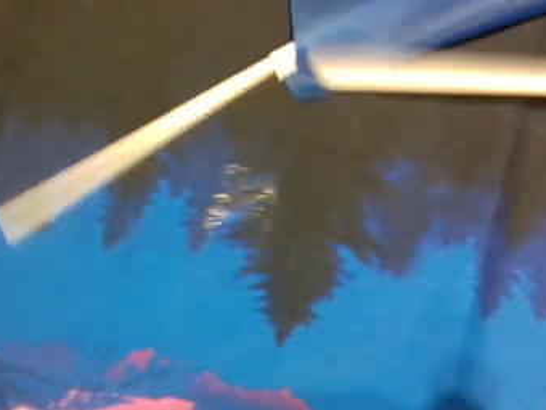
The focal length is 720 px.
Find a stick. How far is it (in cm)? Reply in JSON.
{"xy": [137, 145], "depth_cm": 33.0}
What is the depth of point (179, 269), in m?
0.326
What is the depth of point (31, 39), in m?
0.335
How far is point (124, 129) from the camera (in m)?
0.331
